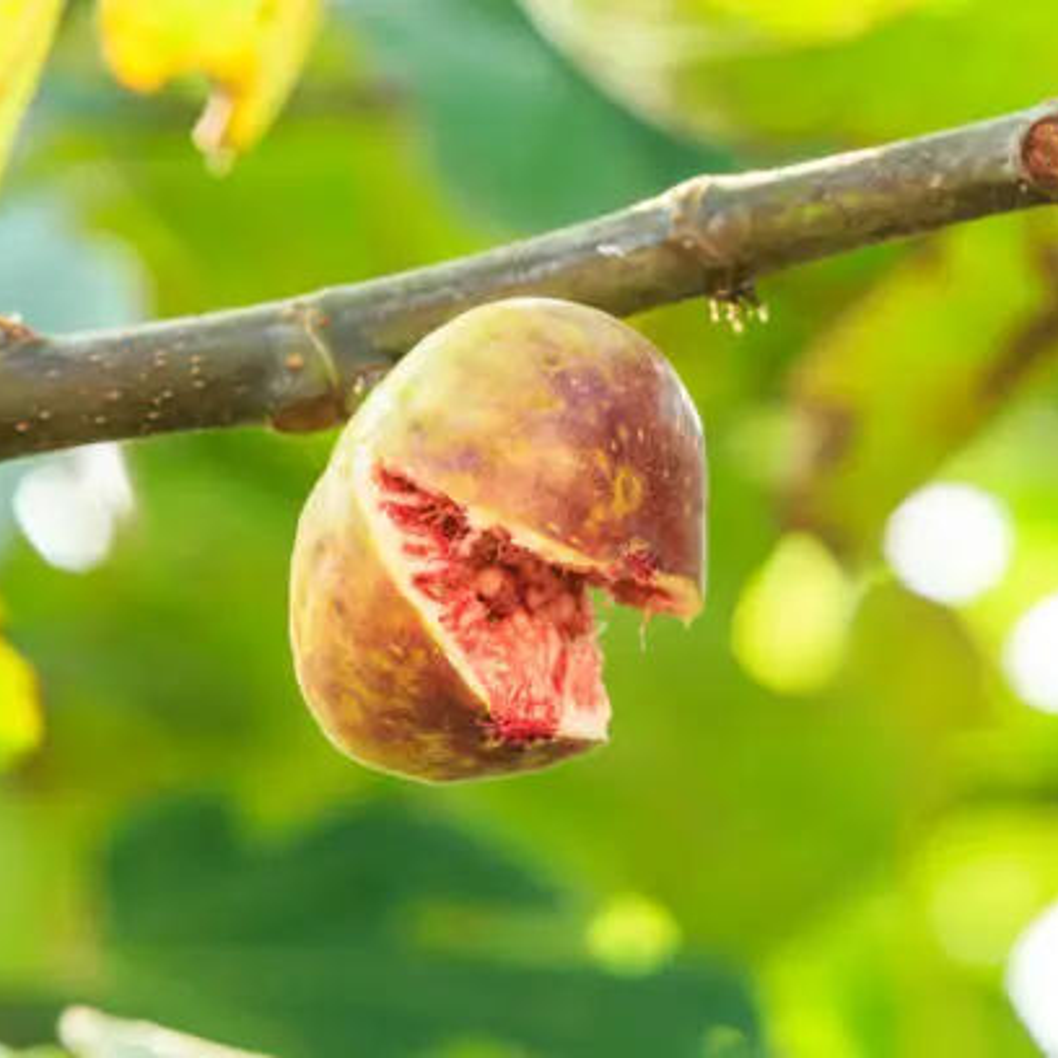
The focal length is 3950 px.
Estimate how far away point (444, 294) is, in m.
0.392
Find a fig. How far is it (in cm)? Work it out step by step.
Pixel: (493, 543)
Endpoints: (369, 766), (618, 320)
Size in pixels = √((618 - 369)² + (766 - 320)²) = 511 px
Actual size ≈ 5.0 cm
Depth = focal length · actual size / size in pixels = 3950 · 5.0 / 511 = 38.6 cm
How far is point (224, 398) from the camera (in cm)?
39.2
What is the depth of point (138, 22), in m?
0.439
